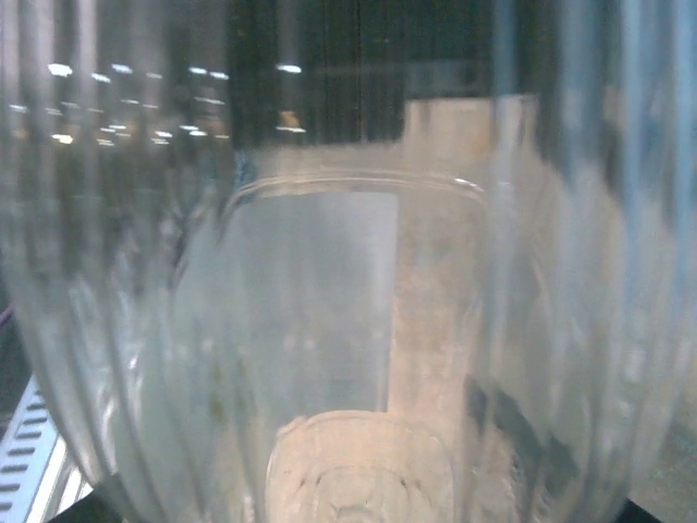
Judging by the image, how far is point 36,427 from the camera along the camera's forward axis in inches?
12.02

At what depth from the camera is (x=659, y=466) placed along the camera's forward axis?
0.284 metres

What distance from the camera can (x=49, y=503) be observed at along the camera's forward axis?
0.273 meters

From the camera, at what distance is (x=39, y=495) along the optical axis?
10.89 inches

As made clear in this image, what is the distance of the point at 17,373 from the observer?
1.095 ft

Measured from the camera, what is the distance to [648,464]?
28.6cm

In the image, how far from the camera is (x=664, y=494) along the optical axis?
0.897ft

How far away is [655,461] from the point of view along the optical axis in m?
0.286

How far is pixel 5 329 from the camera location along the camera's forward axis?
0.360 meters
